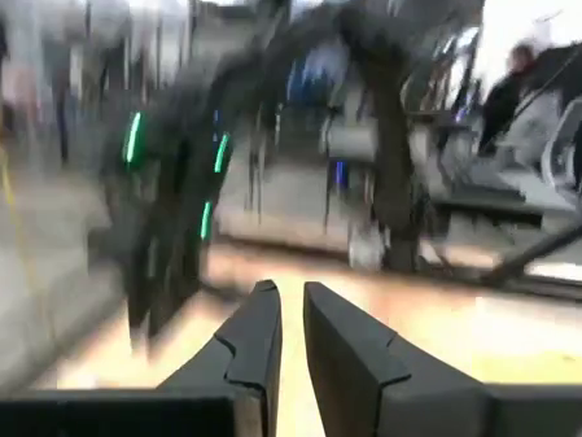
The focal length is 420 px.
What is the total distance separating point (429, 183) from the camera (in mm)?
1099

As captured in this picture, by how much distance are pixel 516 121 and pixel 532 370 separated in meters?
3.688

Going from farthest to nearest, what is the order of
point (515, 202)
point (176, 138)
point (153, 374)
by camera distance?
point (515, 202) → point (153, 374) → point (176, 138)

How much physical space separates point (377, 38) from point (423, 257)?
392mm

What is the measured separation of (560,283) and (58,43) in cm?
418.6

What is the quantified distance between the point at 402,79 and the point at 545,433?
0.554m

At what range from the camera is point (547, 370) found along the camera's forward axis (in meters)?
0.424

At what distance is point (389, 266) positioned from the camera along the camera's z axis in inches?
29.11

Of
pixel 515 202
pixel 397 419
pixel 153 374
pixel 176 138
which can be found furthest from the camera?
pixel 515 202

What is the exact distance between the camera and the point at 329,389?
0.082 m

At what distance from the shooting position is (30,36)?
11.738 ft

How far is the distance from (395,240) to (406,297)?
0.347 feet

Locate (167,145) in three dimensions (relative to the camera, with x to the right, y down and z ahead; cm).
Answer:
(-10.0, -5.9, 33.1)

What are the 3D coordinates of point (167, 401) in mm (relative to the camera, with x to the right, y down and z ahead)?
(-10, 15, 34)

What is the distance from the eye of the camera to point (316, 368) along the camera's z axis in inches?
3.59

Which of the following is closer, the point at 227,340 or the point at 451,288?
the point at 227,340

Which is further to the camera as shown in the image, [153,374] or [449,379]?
[153,374]

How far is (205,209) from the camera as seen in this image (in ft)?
1.194

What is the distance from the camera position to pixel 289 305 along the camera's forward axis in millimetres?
619

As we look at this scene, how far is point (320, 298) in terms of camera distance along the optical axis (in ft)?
0.309

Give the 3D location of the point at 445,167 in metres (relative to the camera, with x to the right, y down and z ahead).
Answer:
(0.433, -0.143, 1.242)

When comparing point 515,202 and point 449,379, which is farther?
point 515,202

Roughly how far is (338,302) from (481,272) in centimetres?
68.4
